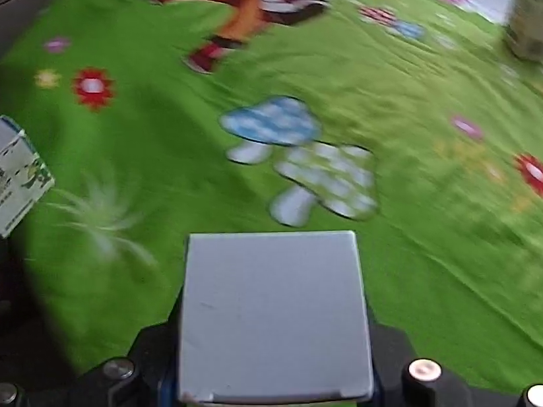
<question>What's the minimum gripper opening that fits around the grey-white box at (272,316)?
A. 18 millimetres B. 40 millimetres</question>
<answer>B. 40 millimetres</answer>
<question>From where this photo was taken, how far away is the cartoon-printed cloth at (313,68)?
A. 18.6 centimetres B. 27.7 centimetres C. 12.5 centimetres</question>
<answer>B. 27.7 centimetres</answer>
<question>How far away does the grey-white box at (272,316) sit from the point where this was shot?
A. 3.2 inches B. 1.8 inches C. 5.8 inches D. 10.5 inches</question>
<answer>A. 3.2 inches</answer>
